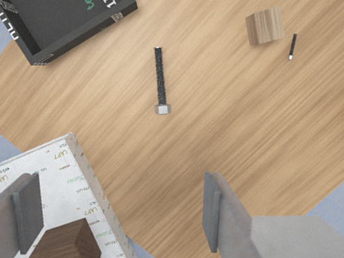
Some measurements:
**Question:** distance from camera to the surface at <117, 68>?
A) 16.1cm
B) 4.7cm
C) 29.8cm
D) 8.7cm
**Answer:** C

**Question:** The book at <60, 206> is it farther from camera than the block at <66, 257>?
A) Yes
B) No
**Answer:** A

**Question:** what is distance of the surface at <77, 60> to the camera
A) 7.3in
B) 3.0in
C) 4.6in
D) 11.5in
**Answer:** D

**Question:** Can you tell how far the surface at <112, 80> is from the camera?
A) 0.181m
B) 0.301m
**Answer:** B

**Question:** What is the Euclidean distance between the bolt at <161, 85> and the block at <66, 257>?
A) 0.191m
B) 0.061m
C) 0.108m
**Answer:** A

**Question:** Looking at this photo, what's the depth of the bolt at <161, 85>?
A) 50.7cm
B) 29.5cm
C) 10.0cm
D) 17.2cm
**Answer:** B

